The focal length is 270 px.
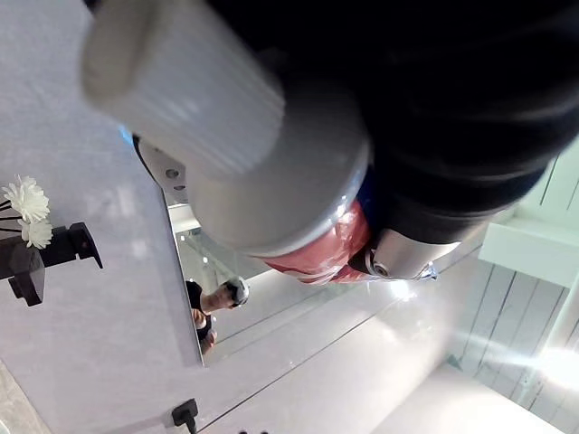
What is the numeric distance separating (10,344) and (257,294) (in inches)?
15.78

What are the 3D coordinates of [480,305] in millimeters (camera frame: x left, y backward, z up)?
(-972, -1417, -413)

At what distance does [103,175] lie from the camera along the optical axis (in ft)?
1.274

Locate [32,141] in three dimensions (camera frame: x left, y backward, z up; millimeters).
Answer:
(326, -327, 105)

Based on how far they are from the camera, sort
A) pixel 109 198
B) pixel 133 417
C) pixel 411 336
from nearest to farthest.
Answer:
pixel 109 198 → pixel 133 417 → pixel 411 336

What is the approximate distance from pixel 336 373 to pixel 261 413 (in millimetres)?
287

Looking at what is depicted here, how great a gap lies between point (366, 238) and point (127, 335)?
1.762 feet

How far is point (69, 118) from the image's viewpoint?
1.129 ft

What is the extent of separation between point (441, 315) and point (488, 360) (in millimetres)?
404

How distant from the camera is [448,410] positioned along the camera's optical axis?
1242 mm

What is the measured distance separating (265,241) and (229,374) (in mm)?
685

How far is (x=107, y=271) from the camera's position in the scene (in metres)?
0.428

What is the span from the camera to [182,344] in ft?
1.768

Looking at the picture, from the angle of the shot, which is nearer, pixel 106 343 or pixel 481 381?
pixel 106 343

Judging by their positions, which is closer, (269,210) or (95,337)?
(269,210)

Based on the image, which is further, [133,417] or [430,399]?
[430,399]

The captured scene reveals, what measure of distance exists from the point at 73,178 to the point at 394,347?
3.866 feet

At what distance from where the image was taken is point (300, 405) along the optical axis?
2.712 feet

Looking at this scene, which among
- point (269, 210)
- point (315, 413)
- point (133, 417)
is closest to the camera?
point (269, 210)

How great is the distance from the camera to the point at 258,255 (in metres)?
0.067

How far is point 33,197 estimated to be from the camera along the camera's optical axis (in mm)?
342

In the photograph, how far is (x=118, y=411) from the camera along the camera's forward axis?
491 mm

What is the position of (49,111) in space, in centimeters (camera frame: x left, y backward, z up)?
(30.6, -32.9, 14.3)
